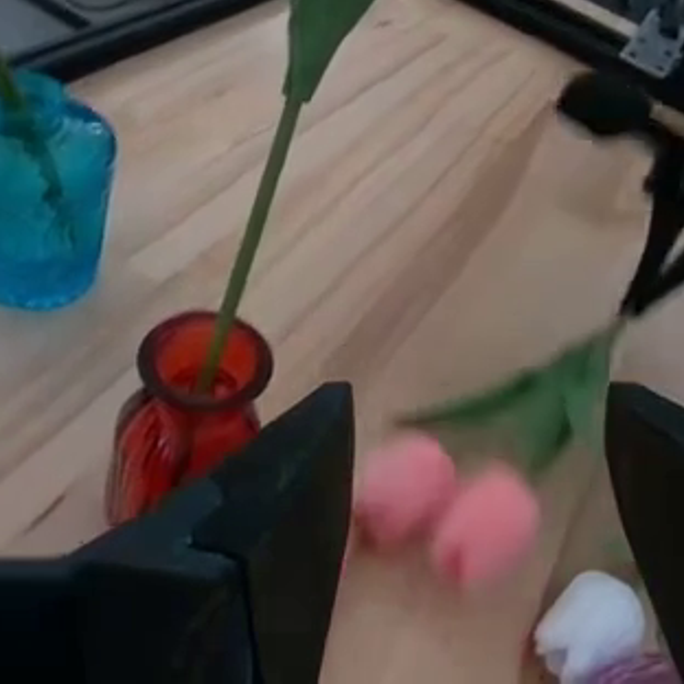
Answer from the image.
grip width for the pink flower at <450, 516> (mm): 39
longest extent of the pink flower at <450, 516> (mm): 57
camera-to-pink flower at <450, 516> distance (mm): 311
